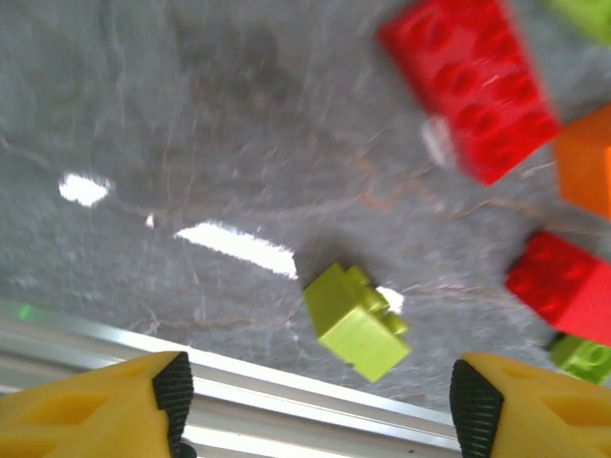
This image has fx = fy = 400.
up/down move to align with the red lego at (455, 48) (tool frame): 0.07 m up.
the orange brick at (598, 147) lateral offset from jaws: 0.10 m to the right.
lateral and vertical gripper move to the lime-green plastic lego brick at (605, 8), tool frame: 0.10 m to the right; 0.08 m up.
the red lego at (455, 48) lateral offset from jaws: 0.04 m to the right.
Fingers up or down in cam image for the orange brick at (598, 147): Up.
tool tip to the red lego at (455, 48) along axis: 0.06 m.
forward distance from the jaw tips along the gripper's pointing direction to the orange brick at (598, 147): 0.07 m.
